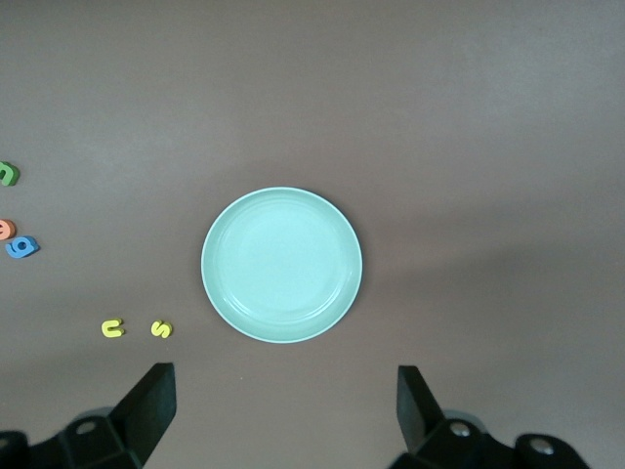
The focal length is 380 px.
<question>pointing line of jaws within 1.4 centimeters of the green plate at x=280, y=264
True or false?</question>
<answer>False.</answer>
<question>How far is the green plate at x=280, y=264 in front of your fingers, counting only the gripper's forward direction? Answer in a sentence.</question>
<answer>The forward offset of the green plate at x=280, y=264 from the gripper's fingertips along the gripper's pointing direction is 0.325 meters.</answer>
